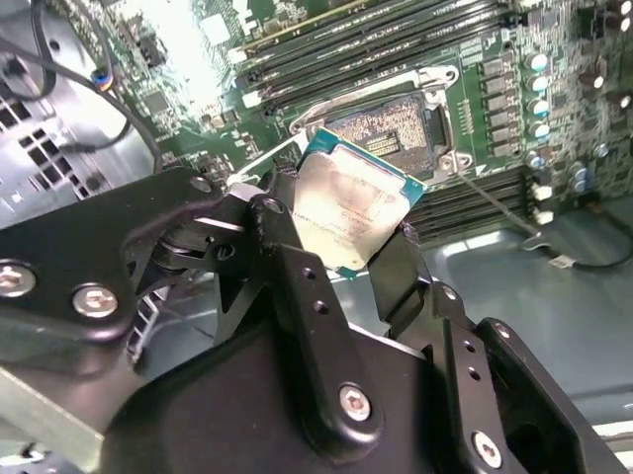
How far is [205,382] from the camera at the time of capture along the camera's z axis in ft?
0.197

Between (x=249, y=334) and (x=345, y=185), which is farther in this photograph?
(x=345, y=185)

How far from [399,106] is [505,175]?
88 mm

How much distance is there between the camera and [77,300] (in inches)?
2.28

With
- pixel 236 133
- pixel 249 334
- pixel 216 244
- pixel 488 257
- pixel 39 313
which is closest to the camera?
pixel 39 313

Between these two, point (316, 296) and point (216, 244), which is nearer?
point (316, 296)

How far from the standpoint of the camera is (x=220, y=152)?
255 millimetres

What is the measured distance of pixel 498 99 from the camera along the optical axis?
0.224m

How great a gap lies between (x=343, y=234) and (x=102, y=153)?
20.9 centimetres

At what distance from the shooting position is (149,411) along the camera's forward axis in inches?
2.10

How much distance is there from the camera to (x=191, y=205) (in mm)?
94

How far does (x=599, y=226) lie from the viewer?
9.92 inches

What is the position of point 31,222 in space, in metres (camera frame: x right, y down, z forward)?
(-0.048, -0.002, 0.066)

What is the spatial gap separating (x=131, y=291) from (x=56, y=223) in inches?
0.77

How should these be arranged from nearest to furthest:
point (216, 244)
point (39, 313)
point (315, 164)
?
point (39, 313) < point (216, 244) < point (315, 164)

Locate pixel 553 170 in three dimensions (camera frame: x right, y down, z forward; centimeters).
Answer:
(15.6, -4.2, 25.4)

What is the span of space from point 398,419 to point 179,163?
23.1cm

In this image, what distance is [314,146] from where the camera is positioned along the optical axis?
0.436ft

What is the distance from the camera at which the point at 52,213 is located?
7.0 cm

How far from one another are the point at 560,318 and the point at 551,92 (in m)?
0.131

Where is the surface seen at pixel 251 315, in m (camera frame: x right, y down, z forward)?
(-0.015, 0.019, 0.092)

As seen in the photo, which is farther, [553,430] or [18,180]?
[18,180]

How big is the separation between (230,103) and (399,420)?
21.1cm
